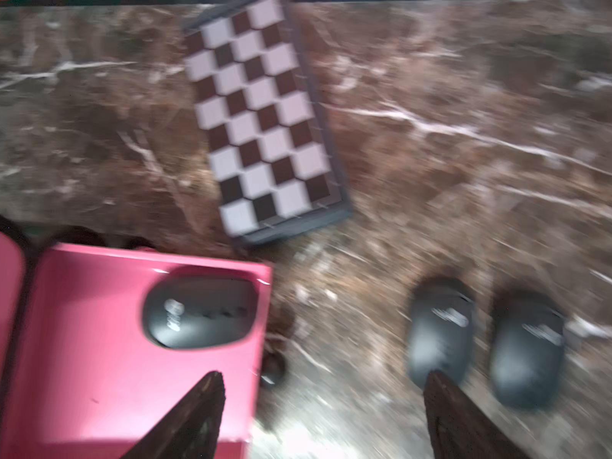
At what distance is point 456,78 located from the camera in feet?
0.89

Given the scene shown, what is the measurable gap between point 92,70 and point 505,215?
1.731 feet

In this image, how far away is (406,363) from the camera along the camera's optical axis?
239 millimetres

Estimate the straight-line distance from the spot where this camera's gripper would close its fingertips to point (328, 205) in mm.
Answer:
163

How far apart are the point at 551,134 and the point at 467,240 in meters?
0.13

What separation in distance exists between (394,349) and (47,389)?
0.29 m

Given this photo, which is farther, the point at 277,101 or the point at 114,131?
the point at 114,131

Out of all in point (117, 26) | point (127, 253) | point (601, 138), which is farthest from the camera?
point (117, 26)

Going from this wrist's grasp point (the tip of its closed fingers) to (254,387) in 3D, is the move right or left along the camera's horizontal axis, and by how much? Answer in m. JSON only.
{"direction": "left", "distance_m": 0.051}

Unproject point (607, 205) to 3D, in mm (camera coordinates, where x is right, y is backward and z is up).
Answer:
(286, -225, 21)

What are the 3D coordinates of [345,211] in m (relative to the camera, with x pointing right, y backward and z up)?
(0.037, -0.236, 0.015)

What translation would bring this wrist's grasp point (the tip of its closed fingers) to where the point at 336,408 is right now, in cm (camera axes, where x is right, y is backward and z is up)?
(2.3, -15.2, -11.0)

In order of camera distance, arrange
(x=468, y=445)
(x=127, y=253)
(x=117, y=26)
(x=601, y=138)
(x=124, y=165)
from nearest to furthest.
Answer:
(x=468, y=445), (x=127, y=253), (x=601, y=138), (x=124, y=165), (x=117, y=26)

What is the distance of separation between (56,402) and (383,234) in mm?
311

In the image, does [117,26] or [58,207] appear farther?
[117,26]

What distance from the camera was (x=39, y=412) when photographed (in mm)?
214

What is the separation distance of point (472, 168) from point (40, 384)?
42.1 cm

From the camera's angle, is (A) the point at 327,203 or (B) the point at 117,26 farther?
(B) the point at 117,26

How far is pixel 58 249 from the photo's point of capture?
0.660 feet

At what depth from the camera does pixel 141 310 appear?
21.5cm

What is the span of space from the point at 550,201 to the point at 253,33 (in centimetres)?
33.9

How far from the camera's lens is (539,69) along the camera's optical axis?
0.26 m

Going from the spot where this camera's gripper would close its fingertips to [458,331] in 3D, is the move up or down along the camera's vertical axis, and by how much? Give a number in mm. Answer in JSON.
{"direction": "down", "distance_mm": 28}

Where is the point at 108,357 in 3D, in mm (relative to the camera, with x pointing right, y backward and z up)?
(-167, -227, -102)

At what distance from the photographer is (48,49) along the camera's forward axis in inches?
15.15

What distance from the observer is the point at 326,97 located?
0.29 m

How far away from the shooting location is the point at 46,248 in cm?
19.5
